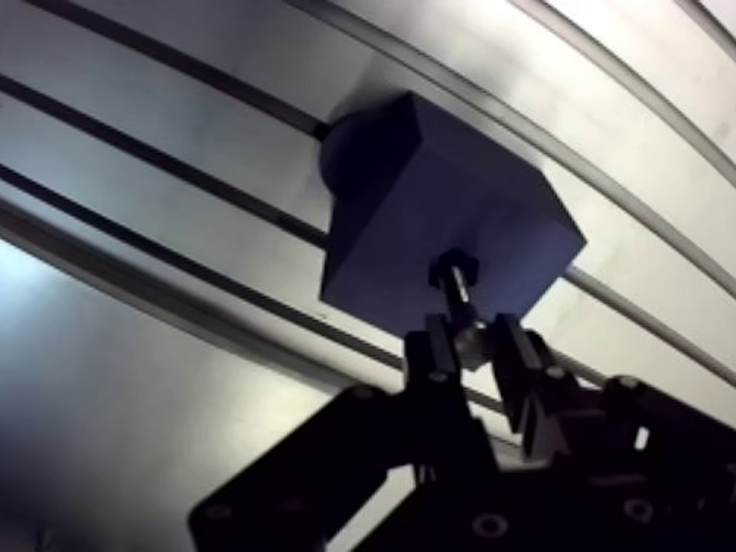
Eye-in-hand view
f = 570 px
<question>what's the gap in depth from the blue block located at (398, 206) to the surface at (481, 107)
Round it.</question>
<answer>It's 0.05 metres deeper.</answer>
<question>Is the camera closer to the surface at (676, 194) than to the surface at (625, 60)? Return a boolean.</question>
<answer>false</answer>
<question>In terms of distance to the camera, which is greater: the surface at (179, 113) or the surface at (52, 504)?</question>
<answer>Looks like the surface at (52, 504).</answer>
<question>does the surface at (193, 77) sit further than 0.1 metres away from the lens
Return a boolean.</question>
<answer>true</answer>
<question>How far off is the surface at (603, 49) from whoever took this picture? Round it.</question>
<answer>0.23 metres or so.</answer>
